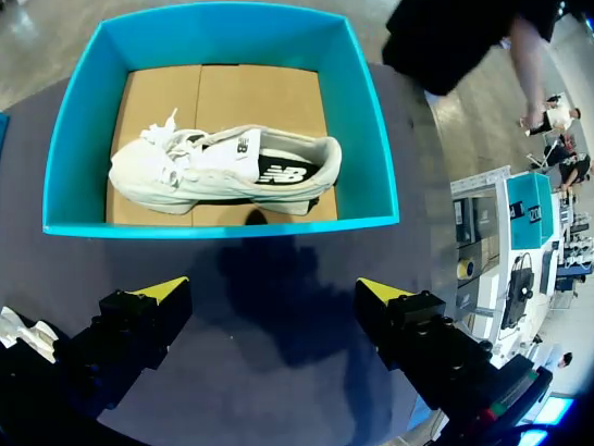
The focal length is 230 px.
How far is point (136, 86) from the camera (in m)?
0.307
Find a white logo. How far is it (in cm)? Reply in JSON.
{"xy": [276, 175], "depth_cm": 26.5}
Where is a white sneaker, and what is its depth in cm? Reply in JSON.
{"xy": [170, 170], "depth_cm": 21.9}
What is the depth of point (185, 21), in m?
0.232
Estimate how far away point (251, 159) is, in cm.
20.4
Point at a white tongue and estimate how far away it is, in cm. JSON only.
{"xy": [235, 155], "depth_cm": 21.0}
